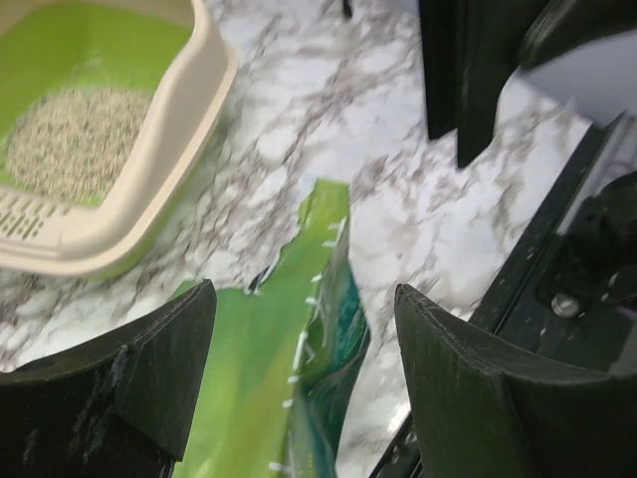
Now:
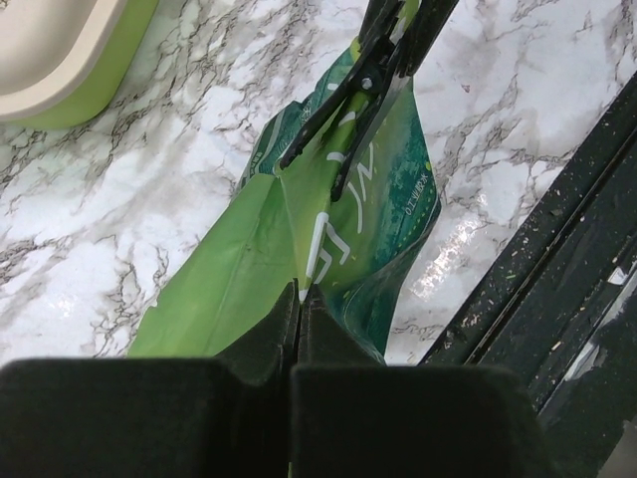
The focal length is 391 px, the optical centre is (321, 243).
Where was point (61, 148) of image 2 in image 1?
[96, 293]
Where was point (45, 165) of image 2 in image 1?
[81, 306]
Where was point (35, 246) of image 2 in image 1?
hidden
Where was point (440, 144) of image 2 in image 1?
[382, 295]
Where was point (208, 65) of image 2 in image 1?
[214, 236]
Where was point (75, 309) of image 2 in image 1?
hidden
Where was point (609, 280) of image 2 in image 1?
hidden
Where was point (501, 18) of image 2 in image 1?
[419, 210]
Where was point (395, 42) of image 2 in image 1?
moved
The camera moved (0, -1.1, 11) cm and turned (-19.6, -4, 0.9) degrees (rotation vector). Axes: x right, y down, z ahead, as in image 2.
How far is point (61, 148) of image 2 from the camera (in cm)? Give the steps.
In image 1: (96, 293)
Lens distortion: small
With the camera's turn undone = (96, 293) rotated by (19.6, 4, -0.9) degrees = (128, 162)
Disparity in x = 128 - 61 = 67 px
Pixels from centre = 128 - 321 = -193 px
Depth = (focal length × move right - pixels from centre × move ahead) / disparity = (391 × 0 - (-193) × 11) / 67 = (0 - (-2123)) / 67 = 2123 / 67 = 31.7 cm
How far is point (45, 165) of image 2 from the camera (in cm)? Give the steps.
In image 1: (81, 306)
Lens distortion: small
With the camera's turn undone = (81, 306) rotated by (19.6, 4, -0.9) degrees = (117, 174)
Disparity in x = 117 - 45 = 72 px
Pixels from centre = 117 - 321 = -204 px
Depth = (focal length × move right - pixels from centre × move ahead) / disparity = (391 × 0 - (-204) × 11) / 72 = (0 - (-2244)) / 72 = 2244 / 72 = 31.2 cm
